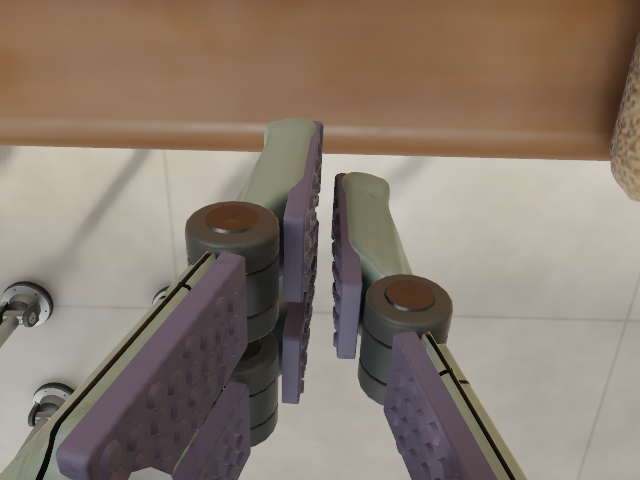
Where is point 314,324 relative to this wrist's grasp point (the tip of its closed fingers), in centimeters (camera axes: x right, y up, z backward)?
(-1.2, -17.3, -103.3)

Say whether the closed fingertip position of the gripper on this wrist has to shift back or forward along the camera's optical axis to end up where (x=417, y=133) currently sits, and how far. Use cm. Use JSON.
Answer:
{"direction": "forward", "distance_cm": 6.3}

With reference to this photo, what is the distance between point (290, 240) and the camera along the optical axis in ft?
0.32

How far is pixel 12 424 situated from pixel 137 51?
4.478ft

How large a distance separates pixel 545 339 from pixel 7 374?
1138 millimetres

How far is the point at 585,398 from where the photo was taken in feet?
4.08

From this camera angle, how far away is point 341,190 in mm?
133

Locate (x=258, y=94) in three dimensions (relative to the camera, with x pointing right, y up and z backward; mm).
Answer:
(-20, 48, -190)

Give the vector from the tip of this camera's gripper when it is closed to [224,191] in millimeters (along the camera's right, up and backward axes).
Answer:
(-174, 87, -908)

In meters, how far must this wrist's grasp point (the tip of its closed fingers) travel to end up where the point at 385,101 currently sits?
0.08

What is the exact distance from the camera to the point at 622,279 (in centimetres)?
111.2

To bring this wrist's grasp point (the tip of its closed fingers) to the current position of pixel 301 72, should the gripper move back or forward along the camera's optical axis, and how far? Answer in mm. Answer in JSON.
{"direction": "forward", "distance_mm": 54}

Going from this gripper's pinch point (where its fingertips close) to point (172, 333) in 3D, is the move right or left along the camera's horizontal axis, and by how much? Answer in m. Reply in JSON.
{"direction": "left", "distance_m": 0.019}

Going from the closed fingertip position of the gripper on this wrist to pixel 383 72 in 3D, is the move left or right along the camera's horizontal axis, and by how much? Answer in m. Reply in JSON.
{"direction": "right", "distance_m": 0.020}

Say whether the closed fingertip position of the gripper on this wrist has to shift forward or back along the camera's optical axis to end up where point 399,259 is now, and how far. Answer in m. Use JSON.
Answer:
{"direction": "back", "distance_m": 0.022}

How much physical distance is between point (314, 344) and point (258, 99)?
1.03m

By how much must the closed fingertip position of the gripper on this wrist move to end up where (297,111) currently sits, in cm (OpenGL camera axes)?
(-0.9, 4.2, -6.0)

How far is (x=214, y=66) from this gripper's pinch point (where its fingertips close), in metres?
0.09

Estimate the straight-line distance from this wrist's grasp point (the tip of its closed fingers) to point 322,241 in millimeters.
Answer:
950

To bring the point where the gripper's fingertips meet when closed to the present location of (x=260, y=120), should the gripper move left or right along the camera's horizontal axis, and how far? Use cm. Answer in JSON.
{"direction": "left", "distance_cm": 2.1}
